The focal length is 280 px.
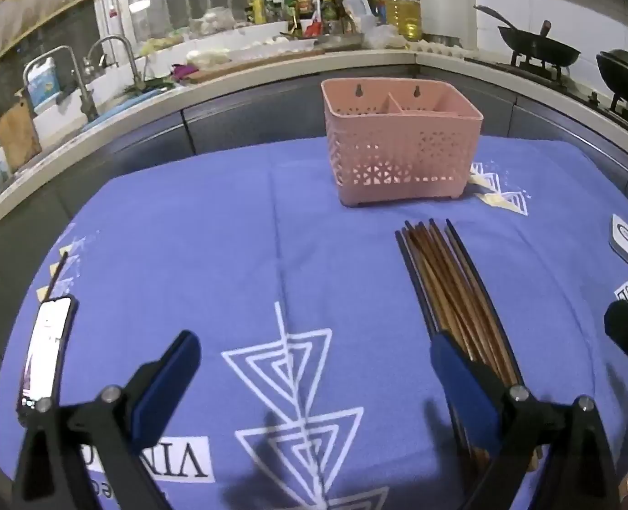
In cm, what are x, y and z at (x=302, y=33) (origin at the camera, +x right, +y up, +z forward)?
(-5.1, 94.7, 92.6)

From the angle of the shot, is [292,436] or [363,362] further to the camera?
[363,362]

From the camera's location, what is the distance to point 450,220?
0.278 metres

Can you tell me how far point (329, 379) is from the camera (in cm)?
18.0

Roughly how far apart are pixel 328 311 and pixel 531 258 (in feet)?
0.723

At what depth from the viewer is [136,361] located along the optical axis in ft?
0.632

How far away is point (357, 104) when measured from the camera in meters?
0.297

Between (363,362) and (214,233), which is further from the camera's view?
(214,233)

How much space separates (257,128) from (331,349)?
63.3 centimetres

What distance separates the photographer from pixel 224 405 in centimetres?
17.1

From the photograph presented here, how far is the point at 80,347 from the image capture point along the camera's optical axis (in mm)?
200

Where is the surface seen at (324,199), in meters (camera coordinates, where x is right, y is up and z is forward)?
(0.011, 0.064, 0.317)

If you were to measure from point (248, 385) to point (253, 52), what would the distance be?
859 millimetres

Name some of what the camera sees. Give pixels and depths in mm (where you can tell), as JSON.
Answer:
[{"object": "pink perforated utensil basket", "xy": [401, 149], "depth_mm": 255}, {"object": "phone", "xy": [44, 354]}]

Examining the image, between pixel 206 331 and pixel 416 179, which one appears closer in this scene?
pixel 206 331

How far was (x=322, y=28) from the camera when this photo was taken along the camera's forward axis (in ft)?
2.862

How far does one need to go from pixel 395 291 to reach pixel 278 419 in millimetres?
135

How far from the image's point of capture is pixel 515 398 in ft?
0.198
